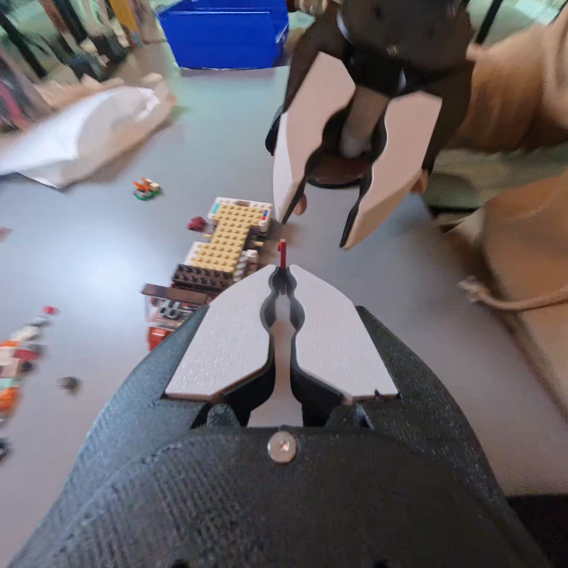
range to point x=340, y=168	0.190 meters
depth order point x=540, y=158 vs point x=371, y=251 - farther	point x=540, y=158
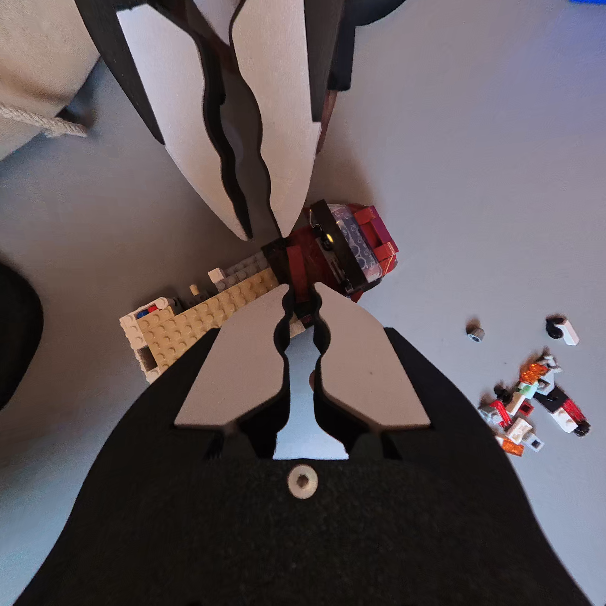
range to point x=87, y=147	0.197 meters
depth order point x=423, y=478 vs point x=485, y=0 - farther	point x=485, y=0
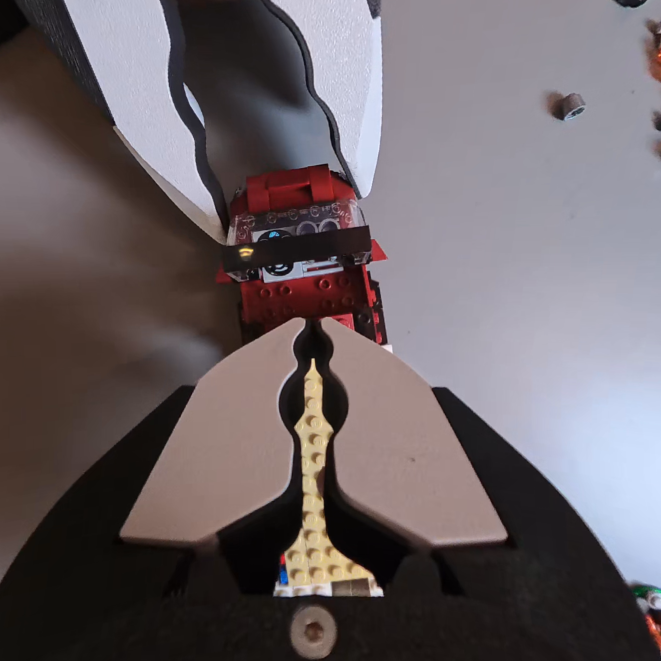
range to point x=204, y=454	0.076 meters
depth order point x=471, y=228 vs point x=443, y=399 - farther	point x=471, y=228
